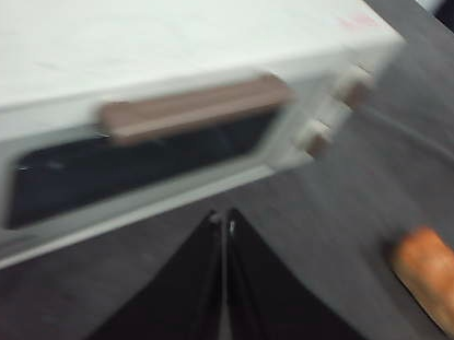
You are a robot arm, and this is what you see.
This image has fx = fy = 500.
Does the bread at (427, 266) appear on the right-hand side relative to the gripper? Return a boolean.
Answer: True
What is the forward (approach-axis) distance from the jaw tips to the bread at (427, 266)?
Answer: 29.3 centimeters
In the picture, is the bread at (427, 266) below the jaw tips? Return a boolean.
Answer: True
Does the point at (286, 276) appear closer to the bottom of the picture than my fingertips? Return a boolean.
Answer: True
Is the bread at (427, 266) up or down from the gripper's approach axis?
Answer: Down
